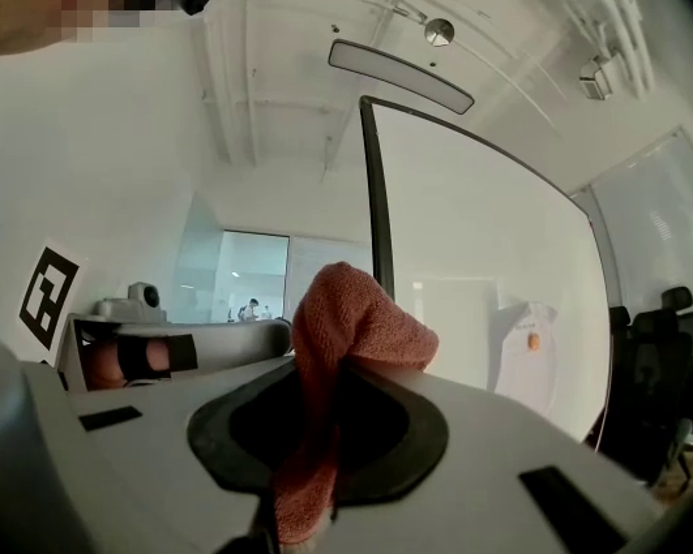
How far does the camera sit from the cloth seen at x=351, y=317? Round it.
It's 0.1 m away.
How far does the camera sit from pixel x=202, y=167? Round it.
It's 1.8 m away.
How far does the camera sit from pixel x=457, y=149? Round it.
It's 0.3 m away.
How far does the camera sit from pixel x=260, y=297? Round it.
It's 2.4 m away.
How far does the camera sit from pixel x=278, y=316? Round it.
It's 2.5 m away.
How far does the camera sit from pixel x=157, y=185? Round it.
It's 1.0 m away.
